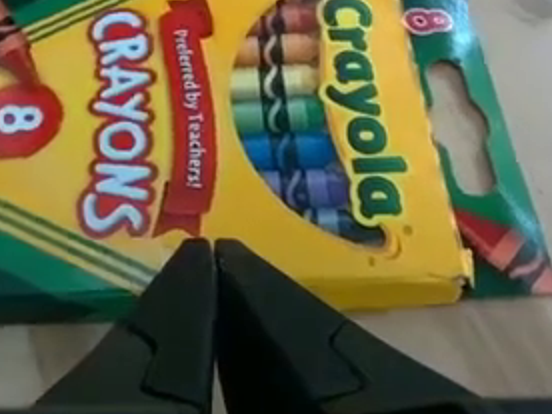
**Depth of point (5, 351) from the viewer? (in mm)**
~114 mm

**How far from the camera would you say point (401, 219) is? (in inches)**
~4.7 in

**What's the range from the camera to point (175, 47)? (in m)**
~0.131 m

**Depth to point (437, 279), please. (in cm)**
~11.6 cm

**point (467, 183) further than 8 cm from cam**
yes

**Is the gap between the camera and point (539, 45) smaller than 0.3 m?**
yes

